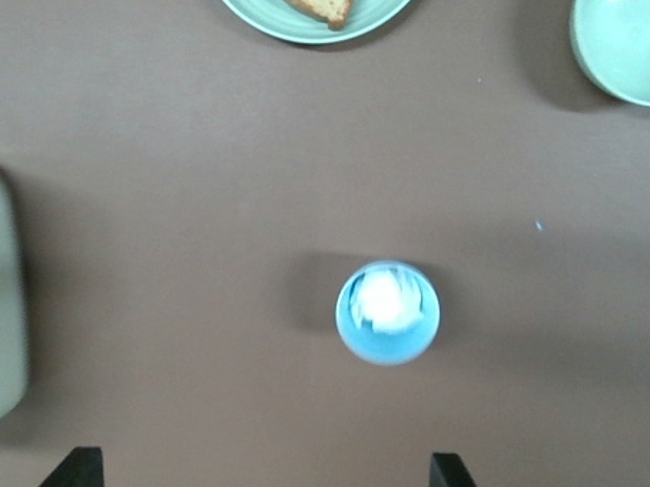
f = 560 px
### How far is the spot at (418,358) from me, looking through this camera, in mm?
510

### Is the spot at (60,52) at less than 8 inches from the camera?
no

